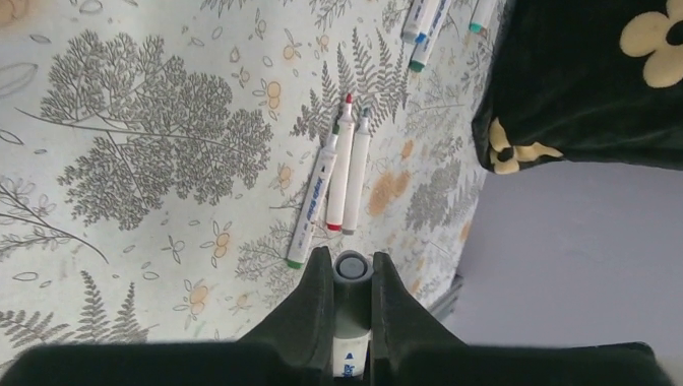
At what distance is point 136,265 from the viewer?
0.744 ft

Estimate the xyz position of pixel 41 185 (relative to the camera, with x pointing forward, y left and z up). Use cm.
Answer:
(17.7, 11.9, 0.3)

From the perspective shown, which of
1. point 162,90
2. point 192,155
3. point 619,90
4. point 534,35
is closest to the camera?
point 162,90

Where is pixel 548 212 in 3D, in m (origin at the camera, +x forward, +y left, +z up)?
(0.748, -0.364, -0.035)

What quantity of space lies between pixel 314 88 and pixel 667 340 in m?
0.738

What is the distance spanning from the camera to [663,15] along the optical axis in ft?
1.467

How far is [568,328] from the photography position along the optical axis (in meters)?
0.763

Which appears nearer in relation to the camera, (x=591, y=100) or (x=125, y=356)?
(x=125, y=356)

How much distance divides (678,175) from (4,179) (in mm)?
789

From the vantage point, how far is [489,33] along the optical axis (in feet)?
1.721

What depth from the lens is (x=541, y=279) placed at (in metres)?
0.777

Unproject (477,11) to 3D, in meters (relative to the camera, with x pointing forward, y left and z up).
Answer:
(0.463, -0.146, 0.195)

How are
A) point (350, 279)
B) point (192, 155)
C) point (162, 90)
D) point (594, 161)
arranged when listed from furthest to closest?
point (594, 161) > point (192, 155) > point (162, 90) > point (350, 279)

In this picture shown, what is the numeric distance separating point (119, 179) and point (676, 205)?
2.480 feet

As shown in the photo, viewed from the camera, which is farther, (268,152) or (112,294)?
(268,152)

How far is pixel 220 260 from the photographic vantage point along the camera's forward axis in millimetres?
275

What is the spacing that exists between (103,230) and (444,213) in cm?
49.0

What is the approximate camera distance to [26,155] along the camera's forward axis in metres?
0.170

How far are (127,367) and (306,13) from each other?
10.24 inches

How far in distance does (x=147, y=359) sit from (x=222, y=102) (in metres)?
0.217

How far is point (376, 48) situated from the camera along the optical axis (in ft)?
1.103

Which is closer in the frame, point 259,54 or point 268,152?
point 259,54

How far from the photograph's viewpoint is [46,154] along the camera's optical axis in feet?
0.574
